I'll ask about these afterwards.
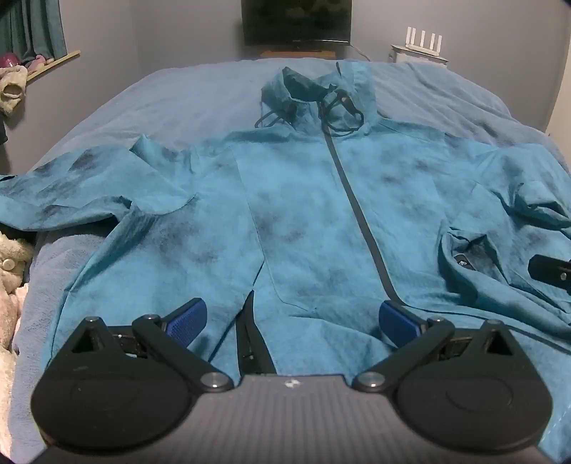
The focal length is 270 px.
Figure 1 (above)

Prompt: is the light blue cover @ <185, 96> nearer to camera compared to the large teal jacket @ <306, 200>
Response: No

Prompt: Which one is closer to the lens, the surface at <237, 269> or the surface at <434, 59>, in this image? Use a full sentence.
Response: Looking at the surface at <237, 269> and the surface at <434, 59>, what sits nearer the lens is the surface at <237, 269>.

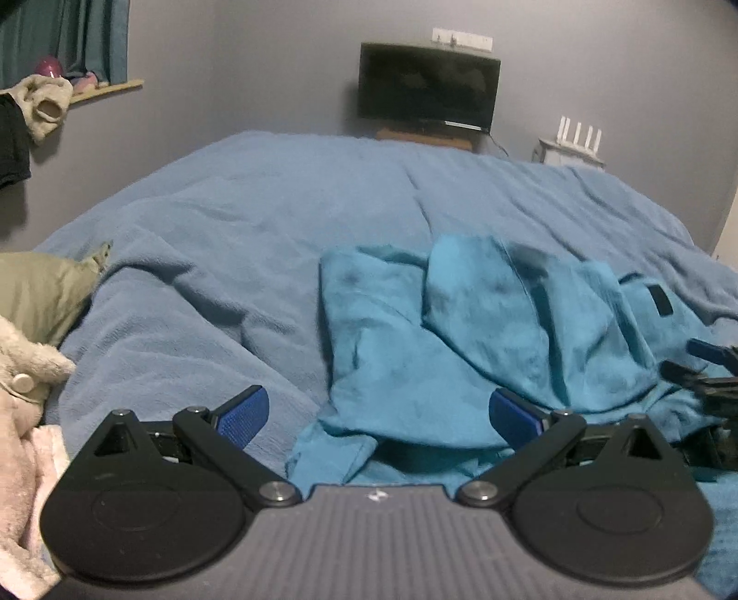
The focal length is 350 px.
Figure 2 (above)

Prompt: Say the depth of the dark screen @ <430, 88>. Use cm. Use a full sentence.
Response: The distance between the lens and the dark screen @ <430, 88> is 151.0 cm.

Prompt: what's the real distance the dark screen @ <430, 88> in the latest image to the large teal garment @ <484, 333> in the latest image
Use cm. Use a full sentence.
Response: The Euclidean distance from the dark screen @ <430, 88> in the latest image to the large teal garment @ <484, 333> in the latest image measures 167.0 cm.

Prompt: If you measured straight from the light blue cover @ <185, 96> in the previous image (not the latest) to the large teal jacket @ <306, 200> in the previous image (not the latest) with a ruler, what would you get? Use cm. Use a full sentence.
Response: Measured in 3D, the distance from the light blue cover @ <185, 96> in the previous image (not the latest) to the large teal jacket @ <306, 200> in the previous image (not the latest) is 58.4 cm.

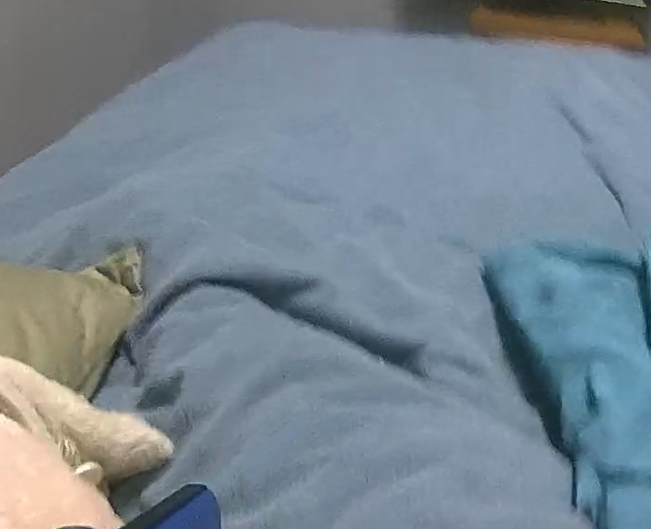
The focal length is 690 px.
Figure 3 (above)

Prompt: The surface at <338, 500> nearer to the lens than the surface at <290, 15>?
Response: Yes

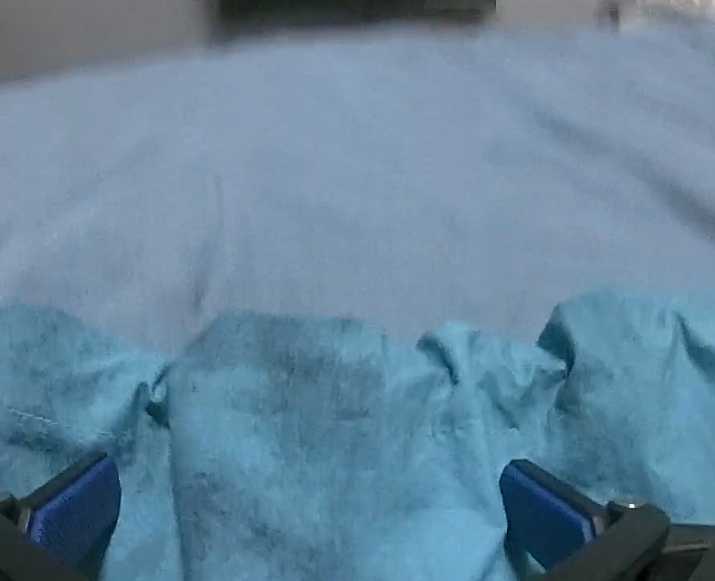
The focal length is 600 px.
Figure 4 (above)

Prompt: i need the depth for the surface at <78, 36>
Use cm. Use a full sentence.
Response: The surface at <78, 36> sits 166.6 cm from the camera.

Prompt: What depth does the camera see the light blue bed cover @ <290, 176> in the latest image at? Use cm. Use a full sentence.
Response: Along the camera's viewing axis, the light blue bed cover @ <290, 176> in the latest image is 36.8 cm out.

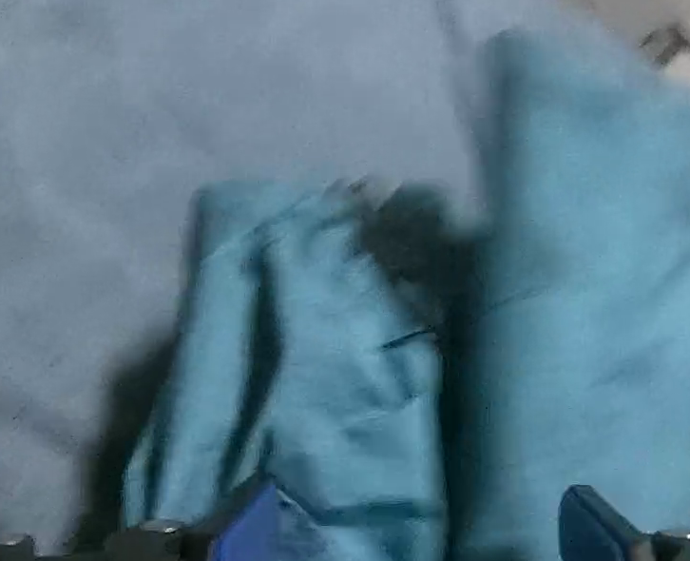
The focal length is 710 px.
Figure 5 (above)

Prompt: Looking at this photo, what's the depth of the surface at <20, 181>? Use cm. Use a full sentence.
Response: The range from the camera to the surface at <20, 181> is 24.0 cm.

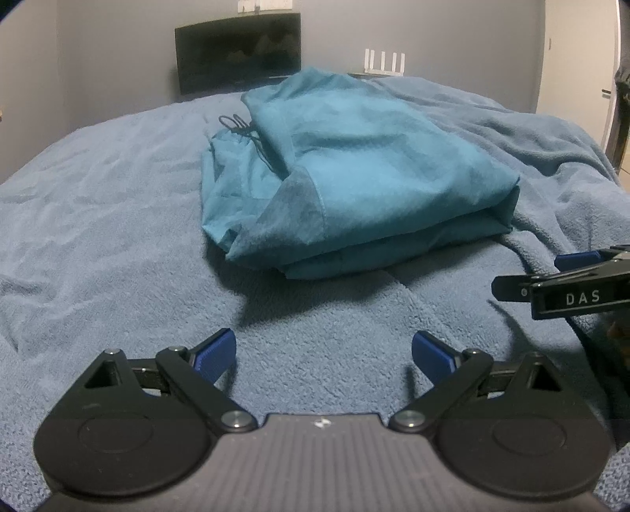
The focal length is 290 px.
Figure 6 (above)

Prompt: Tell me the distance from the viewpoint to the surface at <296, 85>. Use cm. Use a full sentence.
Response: From the look of it, the surface at <296, 85> is 40.2 cm from the camera.

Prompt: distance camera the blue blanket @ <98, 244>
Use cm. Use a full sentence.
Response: The estimated depth of the blue blanket @ <98, 244> from the camera is 22.1 cm.

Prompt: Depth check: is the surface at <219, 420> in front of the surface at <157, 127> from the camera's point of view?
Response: Yes

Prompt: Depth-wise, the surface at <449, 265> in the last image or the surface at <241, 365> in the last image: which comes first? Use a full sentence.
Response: In the depth comparison of the surface at <449, 265> in the last image and the surface at <241, 365> in the last image, the closer one is the surface at <241, 365> in the last image.

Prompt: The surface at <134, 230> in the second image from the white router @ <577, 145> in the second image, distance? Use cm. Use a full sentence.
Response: A straight line from the surface at <134, 230> in the second image to the white router @ <577, 145> in the second image would be 216.6 cm long.

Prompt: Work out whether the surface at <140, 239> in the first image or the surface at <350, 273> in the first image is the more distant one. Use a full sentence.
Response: Of the surface at <140, 239> in the first image and the surface at <350, 273> in the first image, the one sitting further away is the surface at <350, 273> in the first image.

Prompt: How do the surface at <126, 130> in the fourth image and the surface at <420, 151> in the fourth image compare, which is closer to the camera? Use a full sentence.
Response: Comparing how far the surface at <126, 130> in the fourth image and the surface at <420, 151> in the fourth image are from the camera, the nearer is the surface at <420, 151> in the fourth image.

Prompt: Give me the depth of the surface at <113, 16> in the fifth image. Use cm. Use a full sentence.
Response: Looking through the camera, the surface at <113, 16> in the fifth image is about 33.8 cm away.

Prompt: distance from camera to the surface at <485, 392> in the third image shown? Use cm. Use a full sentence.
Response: The depth at the surface at <485, 392> in the third image shown is 47.8 cm.

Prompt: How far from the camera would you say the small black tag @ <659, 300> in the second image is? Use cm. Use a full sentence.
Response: The distance between the lens and the small black tag @ <659, 300> in the second image is 42.2 cm.

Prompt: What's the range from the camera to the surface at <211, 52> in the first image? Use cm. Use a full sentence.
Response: The camera is separated from the surface at <211, 52> in the first image by 161.7 cm.

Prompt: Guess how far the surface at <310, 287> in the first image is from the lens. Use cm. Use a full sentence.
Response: The surface at <310, 287> in the first image has a depth from the camera of 30.6 cm.

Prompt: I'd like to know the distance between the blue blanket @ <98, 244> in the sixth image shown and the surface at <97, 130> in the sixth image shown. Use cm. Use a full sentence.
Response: In the real scene, the blue blanket @ <98, 244> in the sixth image shown and the surface at <97, 130> in the sixth image shown are separated by 73.0 cm, point to point.

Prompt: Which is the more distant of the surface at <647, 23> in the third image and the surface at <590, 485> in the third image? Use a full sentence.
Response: Seen from the camera, of the surface at <647, 23> in the third image and the surface at <590, 485> in the third image the further one is the surface at <647, 23> in the third image.

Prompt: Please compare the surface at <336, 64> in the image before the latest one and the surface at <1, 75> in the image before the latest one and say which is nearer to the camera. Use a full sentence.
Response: Between the surface at <336, 64> in the image before the latest one and the surface at <1, 75> in the image before the latest one, the one closer to the camera is the surface at <1, 75> in the image before the latest one.

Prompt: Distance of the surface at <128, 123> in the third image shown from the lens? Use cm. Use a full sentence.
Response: The surface at <128, 123> in the third image shown has a depth from the camera of 89.4 cm.

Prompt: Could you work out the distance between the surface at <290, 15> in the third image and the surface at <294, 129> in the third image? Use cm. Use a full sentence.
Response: The vector from the surface at <290, 15> in the third image to the surface at <294, 129> in the third image has a length of 150.9 cm.

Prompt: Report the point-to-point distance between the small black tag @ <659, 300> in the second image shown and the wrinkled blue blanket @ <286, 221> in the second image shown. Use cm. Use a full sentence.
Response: The distance from the small black tag @ <659, 300> in the second image shown to the wrinkled blue blanket @ <286, 221> in the second image shown is 61.8 cm.

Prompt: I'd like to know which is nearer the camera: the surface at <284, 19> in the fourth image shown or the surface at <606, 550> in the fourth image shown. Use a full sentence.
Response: Between the surface at <606, 550> in the fourth image shown and the surface at <284, 19> in the fourth image shown, the nearer to the camera turns out to be the surface at <606, 550> in the fourth image shown.

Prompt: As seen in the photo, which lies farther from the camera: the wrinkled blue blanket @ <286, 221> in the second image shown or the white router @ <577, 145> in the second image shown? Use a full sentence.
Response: Of the wrinkled blue blanket @ <286, 221> in the second image shown and the white router @ <577, 145> in the second image shown, the camera is farther from the white router.

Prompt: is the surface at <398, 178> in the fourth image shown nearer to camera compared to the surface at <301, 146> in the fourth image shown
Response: Yes

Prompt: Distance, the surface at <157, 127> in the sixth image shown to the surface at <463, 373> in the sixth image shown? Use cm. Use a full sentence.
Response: distance from the surface at <157, 127> in the sixth image shown to the surface at <463, 373> in the sixth image shown is roughly 73.0 cm

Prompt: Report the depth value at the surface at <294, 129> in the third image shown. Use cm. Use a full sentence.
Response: The surface at <294, 129> in the third image shown lies at roughly 85.3 cm from the camera.

